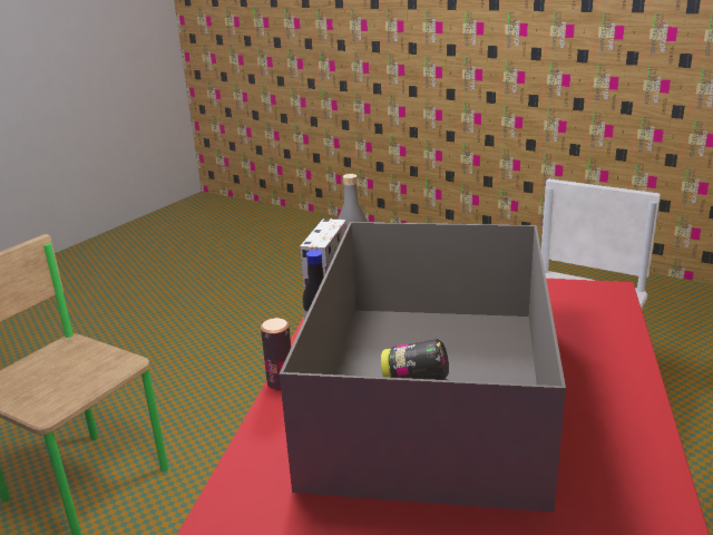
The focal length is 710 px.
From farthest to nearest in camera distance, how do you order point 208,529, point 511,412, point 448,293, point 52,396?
point 52,396 → point 448,293 → point 208,529 → point 511,412

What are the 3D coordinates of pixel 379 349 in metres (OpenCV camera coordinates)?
(0.048, 0.171, 1.486)

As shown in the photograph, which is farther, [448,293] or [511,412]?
[448,293]

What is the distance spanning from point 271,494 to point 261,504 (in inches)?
0.97

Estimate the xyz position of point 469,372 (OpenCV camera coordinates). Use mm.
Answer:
(222, 206, 1391)

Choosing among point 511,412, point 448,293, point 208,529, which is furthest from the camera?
point 448,293

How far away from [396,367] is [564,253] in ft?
5.673

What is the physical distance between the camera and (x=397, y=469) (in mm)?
1064

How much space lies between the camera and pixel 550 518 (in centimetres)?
103.9

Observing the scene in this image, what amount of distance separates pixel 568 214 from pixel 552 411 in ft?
6.253

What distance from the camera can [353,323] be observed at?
1.590 metres

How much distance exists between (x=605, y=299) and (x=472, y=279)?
33.6cm

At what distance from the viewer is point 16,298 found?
2392 mm

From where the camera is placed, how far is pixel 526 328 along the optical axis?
60.50 inches

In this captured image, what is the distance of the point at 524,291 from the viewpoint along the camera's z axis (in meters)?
1.558

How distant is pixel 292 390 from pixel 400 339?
52.1 cm

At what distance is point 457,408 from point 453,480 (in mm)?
131

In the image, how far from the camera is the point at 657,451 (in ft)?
3.804

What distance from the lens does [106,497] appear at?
8.170 feet

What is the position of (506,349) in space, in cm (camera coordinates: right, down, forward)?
(30.9, 16.9, 146.2)

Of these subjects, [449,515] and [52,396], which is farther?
[52,396]

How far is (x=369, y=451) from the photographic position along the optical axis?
1059 mm
